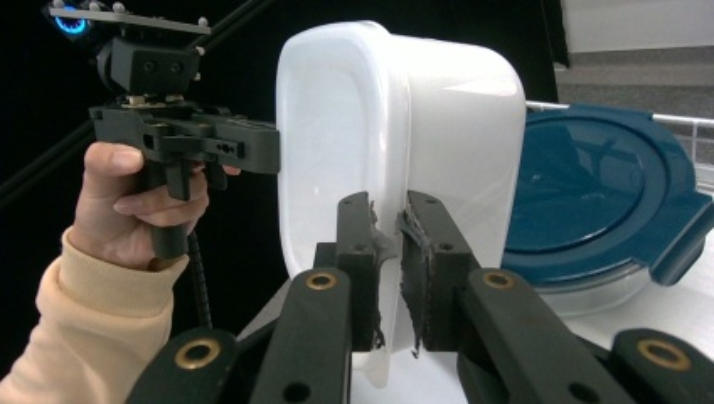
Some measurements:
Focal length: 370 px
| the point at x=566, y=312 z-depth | 22 cm. |
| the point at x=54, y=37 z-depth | 84 cm. |
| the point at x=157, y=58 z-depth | 24 cm. |
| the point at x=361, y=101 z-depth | 13 cm. |
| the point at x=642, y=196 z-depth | 19 cm. |
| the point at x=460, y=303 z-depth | 7 cm. |
